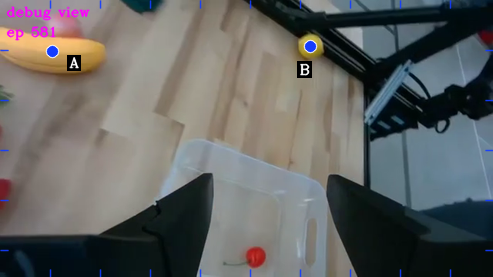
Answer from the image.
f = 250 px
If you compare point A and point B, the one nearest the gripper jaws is point A.
